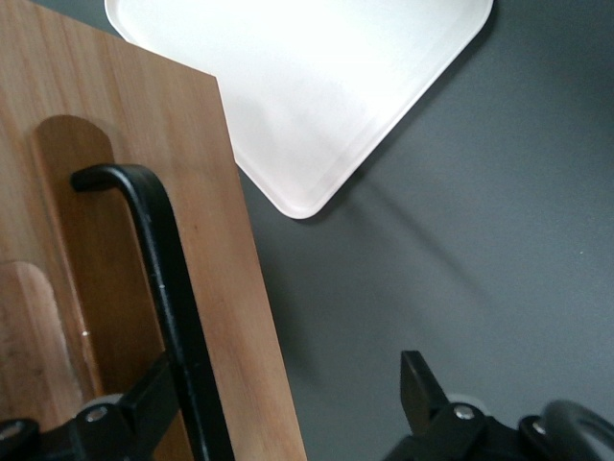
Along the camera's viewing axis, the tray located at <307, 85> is 360 millimeters out.
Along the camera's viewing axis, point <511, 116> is 293 millimeters out.
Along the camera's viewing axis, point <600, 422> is 88 millimeters out.
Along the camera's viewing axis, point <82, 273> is 120 millimeters out.
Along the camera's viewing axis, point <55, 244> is 116 millimeters out.
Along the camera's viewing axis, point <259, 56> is 377 millimeters out.
